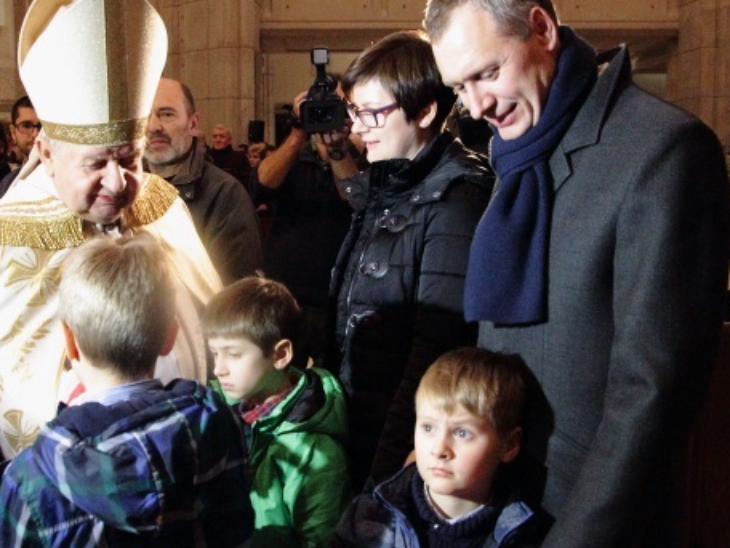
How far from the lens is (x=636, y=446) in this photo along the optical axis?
4.06ft

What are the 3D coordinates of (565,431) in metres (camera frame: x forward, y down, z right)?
(1.41, 0.24, 0.31)

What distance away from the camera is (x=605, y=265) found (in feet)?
4.28

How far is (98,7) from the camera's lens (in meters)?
1.77

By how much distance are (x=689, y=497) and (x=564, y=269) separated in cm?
201

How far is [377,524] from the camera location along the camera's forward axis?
1583 mm

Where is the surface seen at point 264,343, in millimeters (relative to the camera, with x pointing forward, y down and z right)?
(1854, 143, -205)

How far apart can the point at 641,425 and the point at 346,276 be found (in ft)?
2.78

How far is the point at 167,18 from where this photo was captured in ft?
55.3

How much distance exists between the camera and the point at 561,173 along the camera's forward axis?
4.50ft

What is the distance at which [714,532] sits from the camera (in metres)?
2.99

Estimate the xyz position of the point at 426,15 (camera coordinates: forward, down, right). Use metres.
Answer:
(1.47, -0.42, 0.10)

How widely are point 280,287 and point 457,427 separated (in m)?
0.58

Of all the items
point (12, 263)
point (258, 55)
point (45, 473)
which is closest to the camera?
point (45, 473)

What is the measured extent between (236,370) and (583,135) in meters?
0.87

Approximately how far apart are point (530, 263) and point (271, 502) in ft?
2.61

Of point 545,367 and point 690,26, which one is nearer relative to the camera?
point 545,367

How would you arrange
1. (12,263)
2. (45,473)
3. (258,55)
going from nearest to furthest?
(45,473)
(12,263)
(258,55)

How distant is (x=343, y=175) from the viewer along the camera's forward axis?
2.61 m

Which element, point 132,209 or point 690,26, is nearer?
point 132,209

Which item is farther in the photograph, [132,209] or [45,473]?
[132,209]

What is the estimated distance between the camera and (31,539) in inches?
52.5

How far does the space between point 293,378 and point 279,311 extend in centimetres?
16
